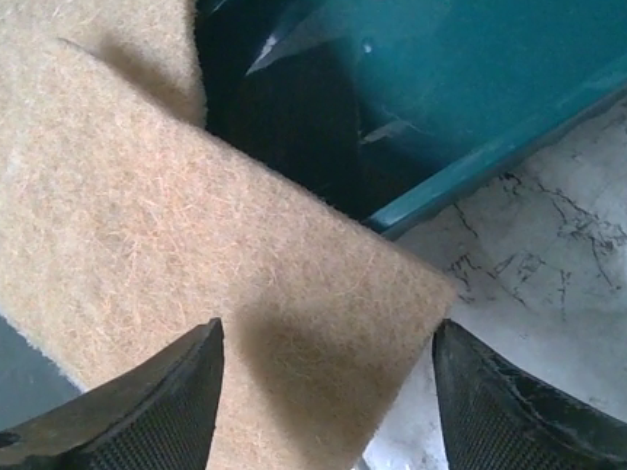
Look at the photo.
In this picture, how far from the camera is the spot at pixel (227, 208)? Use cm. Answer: About 15.3 cm.
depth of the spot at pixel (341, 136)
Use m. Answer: About 0.225 m.
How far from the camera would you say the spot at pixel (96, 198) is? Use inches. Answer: About 7.0 in.
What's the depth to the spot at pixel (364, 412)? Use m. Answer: About 0.139 m.
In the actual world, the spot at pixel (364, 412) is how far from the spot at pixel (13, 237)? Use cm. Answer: About 13.3 cm.
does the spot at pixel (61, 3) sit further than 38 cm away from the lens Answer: No.
